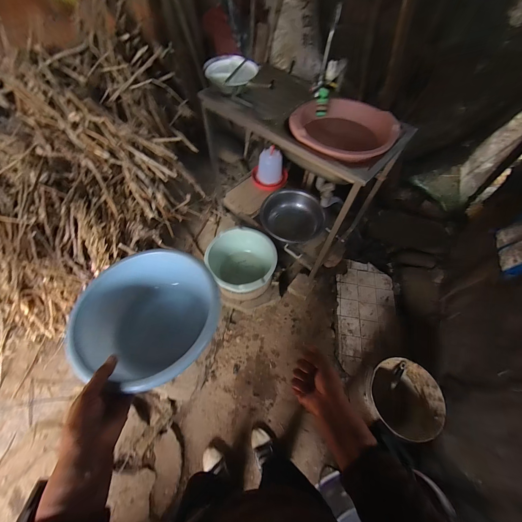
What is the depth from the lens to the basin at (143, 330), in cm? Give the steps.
Opposite edges: (67, 320), (219, 319)
Actual size across the line of sight ≈ 29.6 cm
Apparent size = sqrt((219 - 67)^2 + (320 - 319)^2) = 152 px
Focal length ≈ 250 px
Distance = focal length * actual size / apparent size = 250 * 29.6 / 152 = 48.7 cm
